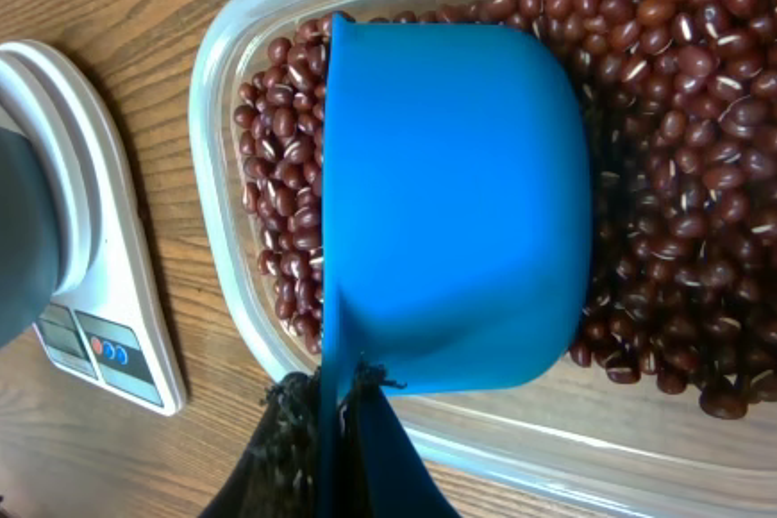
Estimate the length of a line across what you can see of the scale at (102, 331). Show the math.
Actual size: about 22.0 cm
Opposite edges: (17, 41), (129, 399)
Apparent size = sqrt((129 - 17)^2 + (399 - 41)^2) = 375 px
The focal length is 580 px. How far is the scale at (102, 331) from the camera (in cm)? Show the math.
Distance = focal length * actual size / apparent size = 580 * 22.0 / 375 = 34.0 cm
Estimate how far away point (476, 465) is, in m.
0.223
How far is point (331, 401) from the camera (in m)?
0.080
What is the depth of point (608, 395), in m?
0.184
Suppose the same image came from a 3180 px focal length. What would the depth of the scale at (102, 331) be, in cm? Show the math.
Distance = focal length * actual size / apparent size = 3180 * 22.0 / 375 = 186.6 cm
